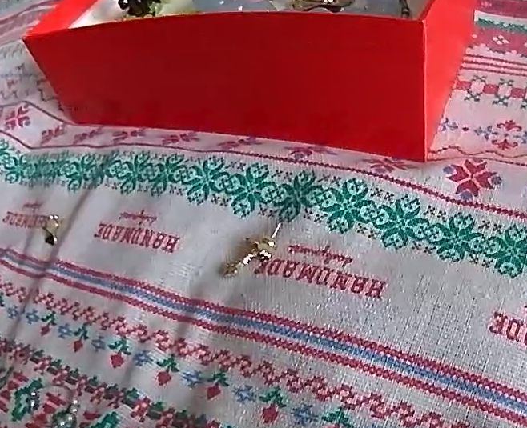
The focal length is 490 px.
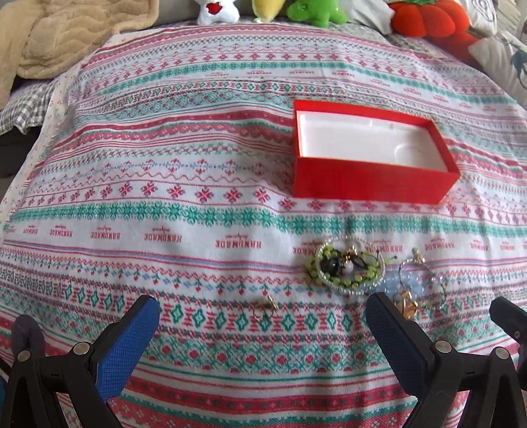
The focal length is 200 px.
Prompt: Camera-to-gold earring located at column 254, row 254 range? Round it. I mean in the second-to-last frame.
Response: 16 centimetres

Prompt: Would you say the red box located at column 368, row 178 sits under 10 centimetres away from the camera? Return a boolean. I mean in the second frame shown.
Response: false

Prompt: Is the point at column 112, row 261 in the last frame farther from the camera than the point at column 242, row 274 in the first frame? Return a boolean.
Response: true

